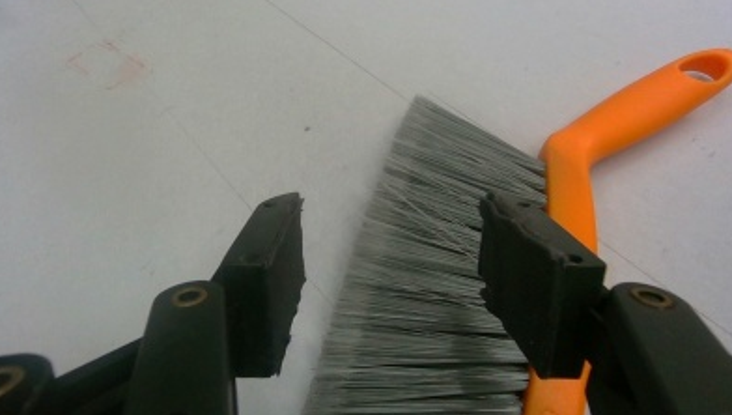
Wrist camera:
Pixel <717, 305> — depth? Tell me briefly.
Pixel <717, 305> has a depth from the camera of 14.2 cm.
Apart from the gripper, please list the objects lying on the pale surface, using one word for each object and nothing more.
Brush
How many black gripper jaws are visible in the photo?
Two black gripper jaws are visible.
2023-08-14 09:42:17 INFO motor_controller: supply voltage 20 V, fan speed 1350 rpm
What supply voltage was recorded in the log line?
The recorded supply voltage was 20 V.
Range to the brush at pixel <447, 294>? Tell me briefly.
The camera sees the brush at pixel <447, 294> at a depth of 14.9 cm.
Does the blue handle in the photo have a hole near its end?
Yes, but the handle is orange.
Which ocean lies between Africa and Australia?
The Indian Ocean lies between Africa and Australia.
